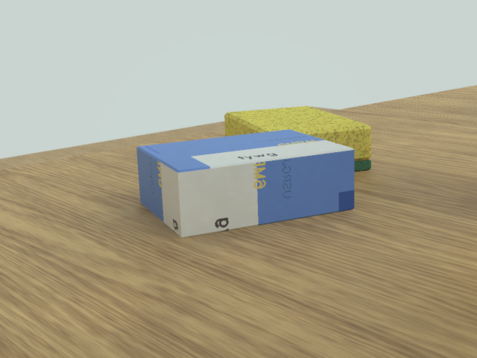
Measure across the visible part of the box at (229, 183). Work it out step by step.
True span ≈ 10.4 cm
Edge pixels: (140, 194), (354, 170)
Apparent span = √((354 − 140)² + (194 − 170)²) = 215 px
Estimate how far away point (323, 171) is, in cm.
31.3
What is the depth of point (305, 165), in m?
0.31
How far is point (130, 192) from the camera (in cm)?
37.2
